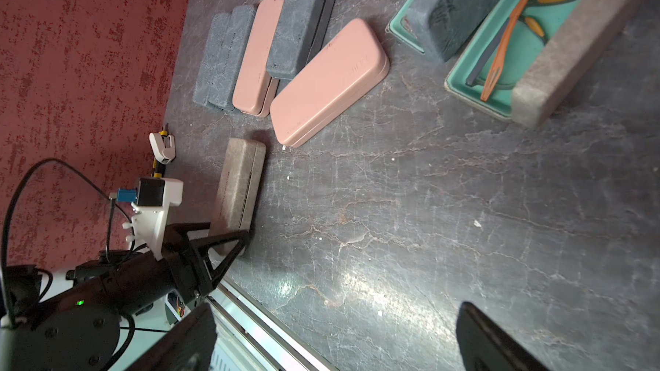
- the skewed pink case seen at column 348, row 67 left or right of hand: right
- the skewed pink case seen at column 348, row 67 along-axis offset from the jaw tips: 236 mm
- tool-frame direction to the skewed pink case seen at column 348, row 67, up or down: up
